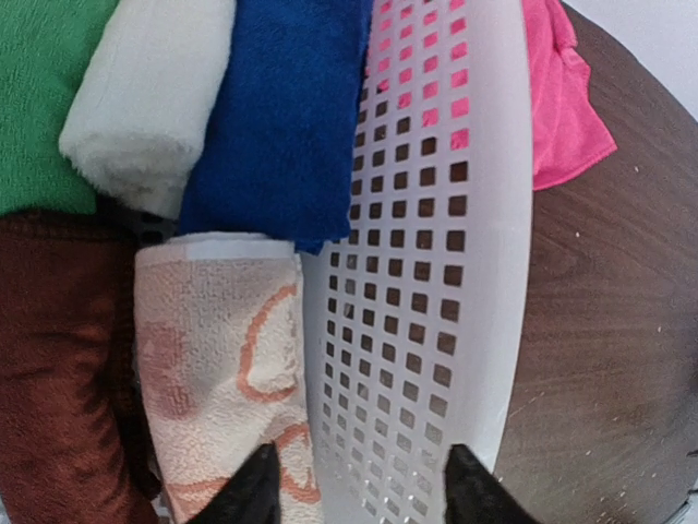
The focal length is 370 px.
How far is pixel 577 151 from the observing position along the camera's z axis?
8.77 inches

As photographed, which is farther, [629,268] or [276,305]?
[629,268]

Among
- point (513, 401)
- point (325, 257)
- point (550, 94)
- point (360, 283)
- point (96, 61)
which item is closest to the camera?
point (96, 61)

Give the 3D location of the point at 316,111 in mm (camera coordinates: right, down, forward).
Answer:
(-14, -55, 117)

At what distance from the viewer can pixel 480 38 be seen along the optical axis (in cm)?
9.4

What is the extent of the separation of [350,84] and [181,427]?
0.431 feet

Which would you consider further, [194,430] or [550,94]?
[550,94]

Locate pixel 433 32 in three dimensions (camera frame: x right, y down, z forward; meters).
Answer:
(0.027, -0.086, 0.110)

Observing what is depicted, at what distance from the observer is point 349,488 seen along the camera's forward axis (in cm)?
15.5

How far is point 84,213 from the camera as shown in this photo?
0.109 m

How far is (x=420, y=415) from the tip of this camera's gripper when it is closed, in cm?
3.3

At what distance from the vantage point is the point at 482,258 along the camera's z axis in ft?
0.324

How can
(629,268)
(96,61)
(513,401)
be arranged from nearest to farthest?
(96,61), (513,401), (629,268)

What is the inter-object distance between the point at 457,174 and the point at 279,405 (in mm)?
98

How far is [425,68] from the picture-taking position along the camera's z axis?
0.115 m

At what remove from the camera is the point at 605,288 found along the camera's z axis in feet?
0.866

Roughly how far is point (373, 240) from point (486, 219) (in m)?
0.054

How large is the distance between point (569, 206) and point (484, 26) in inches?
7.55

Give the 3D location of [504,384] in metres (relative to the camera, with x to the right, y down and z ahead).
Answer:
(0.043, 0.033, 0.099)

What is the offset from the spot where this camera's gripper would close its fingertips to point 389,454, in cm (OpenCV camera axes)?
(1.1, 1.8, 3.8)

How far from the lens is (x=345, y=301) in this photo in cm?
15.9

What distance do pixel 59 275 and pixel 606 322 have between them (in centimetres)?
36.5

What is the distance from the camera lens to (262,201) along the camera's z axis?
0.384ft

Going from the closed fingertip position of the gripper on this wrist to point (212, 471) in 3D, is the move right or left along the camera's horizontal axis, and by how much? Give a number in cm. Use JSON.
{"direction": "left", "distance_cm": 5.0}

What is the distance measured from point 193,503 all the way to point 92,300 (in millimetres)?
82

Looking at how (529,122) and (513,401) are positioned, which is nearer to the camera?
(529,122)

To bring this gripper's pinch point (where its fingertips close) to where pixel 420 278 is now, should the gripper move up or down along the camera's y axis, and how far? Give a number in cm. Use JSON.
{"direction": "up", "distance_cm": 5.1}
